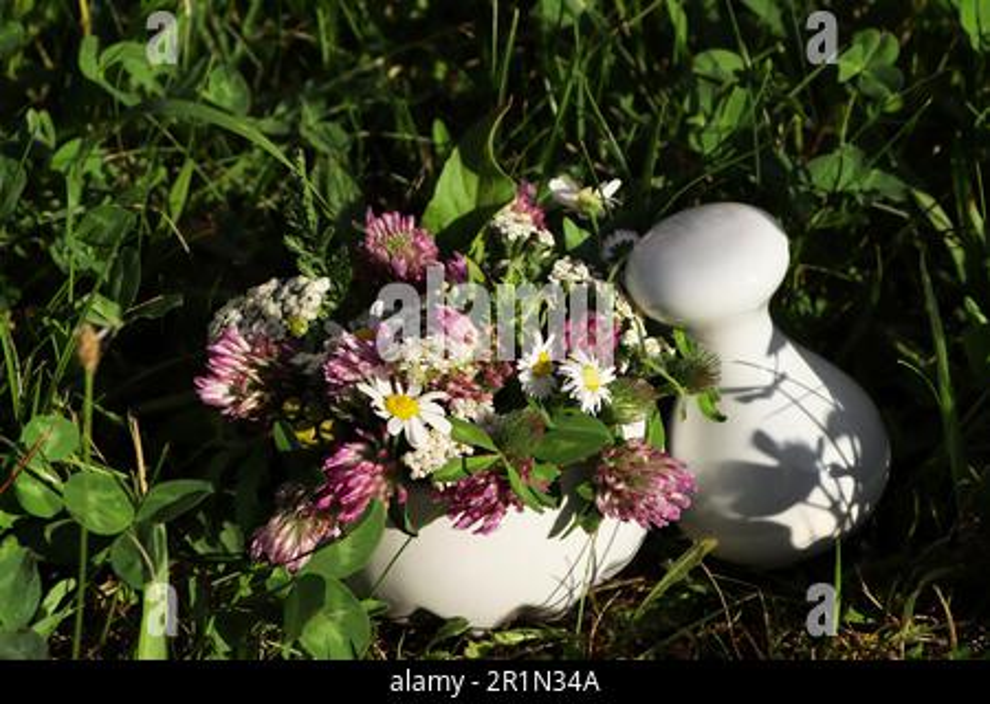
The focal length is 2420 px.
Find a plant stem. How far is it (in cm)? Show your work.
Location: (82, 531)
Opposite edges: (78, 658), (91, 370)
Apparent span = √((91 - 78)² + (658 - 370)²) = 288 px
Actual span ≈ 7.6 cm
Distance from the camera = focal length · actual span / apparent span = 2420 · 7.6 / 288 = 63.9 cm
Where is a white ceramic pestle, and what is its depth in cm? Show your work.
Location: (766, 397)
Opposite edges: (691, 212), (815, 551)
Apparent span = √((815 - 691)² + (551 - 212)²) = 361 px
Actual span ≈ 10.4 cm
Distance from the camera = focal length · actual span / apparent span = 2420 · 10.4 / 361 = 69.7 cm
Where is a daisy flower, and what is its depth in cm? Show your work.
Location: (408, 410)
Opposite edges: (359, 383), (447, 432)
Apparent span = √((447 - 359)² + (432 - 383)²) = 101 px
Actual span ≈ 2.7 cm
Distance from the camera = focal length · actual span / apparent span = 2420 · 2.7 / 101 = 64.7 cm
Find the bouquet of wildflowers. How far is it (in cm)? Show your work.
Location: (460, 375)
Opposite edges: (201, 397), (711, 361)
Apparent span = √((711 - 201)² + (397 - 361)²) = 511 px
Actual span ≈ 14.1 cm
Distance from the camera = focal length · actual span / apparent span = 2420 · 14.1 / 511 = 66.8 cm
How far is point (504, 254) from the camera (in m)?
0.702
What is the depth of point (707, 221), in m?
0.684
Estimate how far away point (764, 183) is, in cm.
77.6
